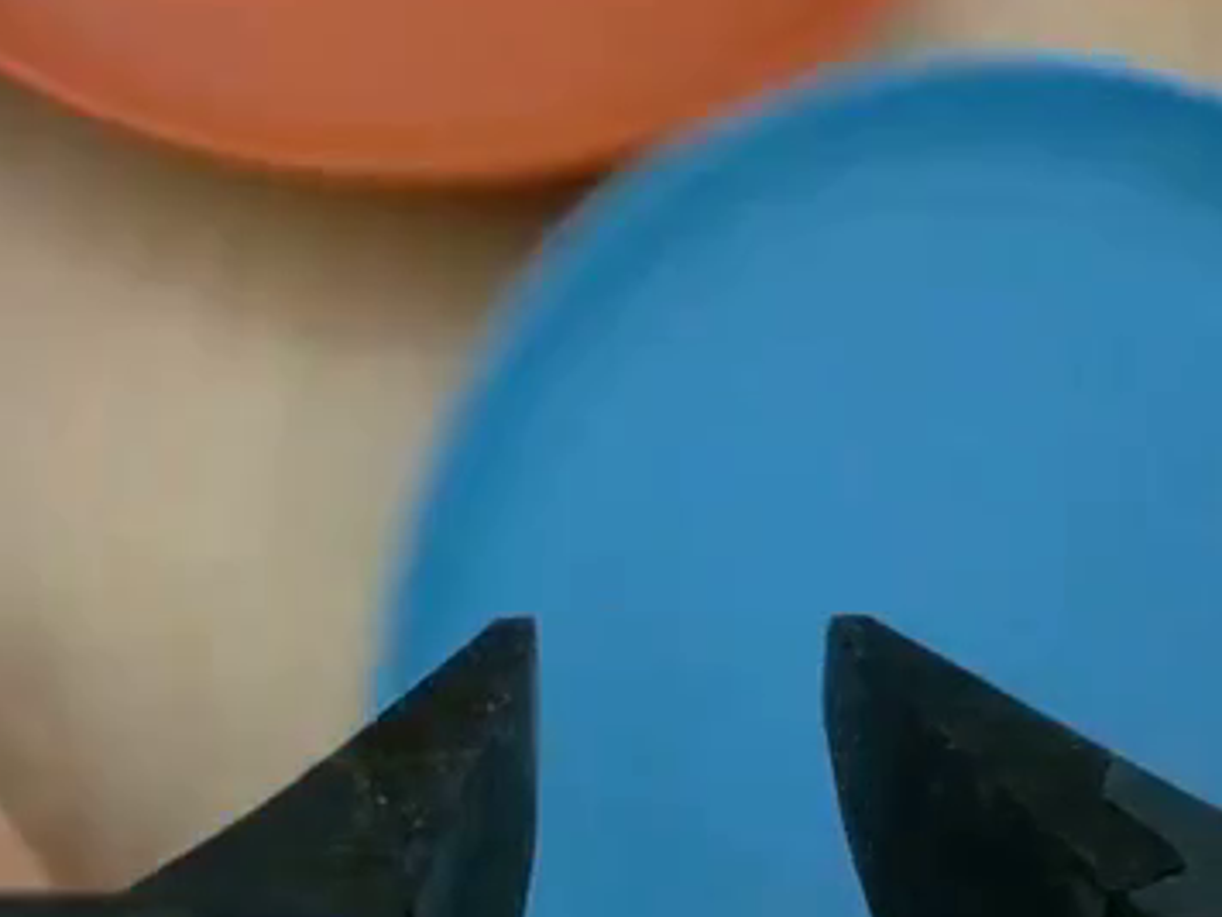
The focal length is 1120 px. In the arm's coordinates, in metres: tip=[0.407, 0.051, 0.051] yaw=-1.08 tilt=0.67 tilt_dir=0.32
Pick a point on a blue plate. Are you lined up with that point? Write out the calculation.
Blue plate: at (1014, 362)
Spot straight below the gripper: (619, 707)
Error right in the picture ~ 0.066 m
Error up in the picture ~ 0.057 m
Picture right, in the arm's axes = (cos(yaw), sin(yaw)) = (cos(-1.08), sin(-1.08)) = (0.471, -0.882)
Picture up, in the arm's axes = (-sin(yaw), cos(yaw)) = (0.882, 0.471)
Move = error right * picture right + error up * picture up = 0.066 * (0.471, -0.882) + 0.057 * (0.882, 0.471) = (0.081, -0.031) m
New position = tip + move = (0.407, 0.051) + (0.081, -0.031) = (0.488, 0.020) m
Distance to move = sqrt(0.081**2 + (-0.031)**2) = 0.087 m
Lined up (within 0.02 m)? 0.087 >= 0.02, so no
